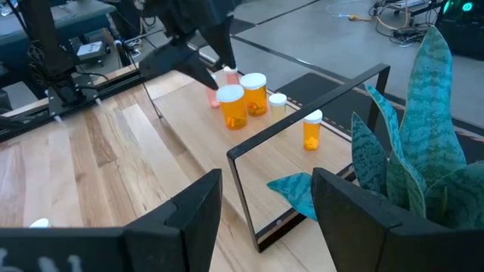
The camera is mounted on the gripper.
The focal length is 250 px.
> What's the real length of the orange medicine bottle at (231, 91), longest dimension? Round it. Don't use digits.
Eight centimetres.
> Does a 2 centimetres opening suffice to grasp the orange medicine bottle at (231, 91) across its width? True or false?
False.
